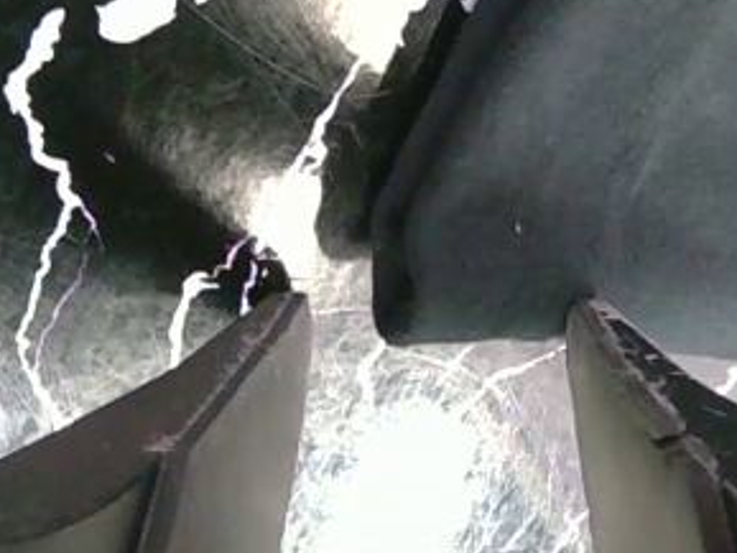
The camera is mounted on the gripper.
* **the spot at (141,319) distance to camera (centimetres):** 14
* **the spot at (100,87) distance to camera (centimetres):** 12
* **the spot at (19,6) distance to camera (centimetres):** 11
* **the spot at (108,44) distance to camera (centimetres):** 12
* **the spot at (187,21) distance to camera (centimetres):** 12
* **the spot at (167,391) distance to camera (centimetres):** 11
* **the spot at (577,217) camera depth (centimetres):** 17
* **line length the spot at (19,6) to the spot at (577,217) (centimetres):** 10
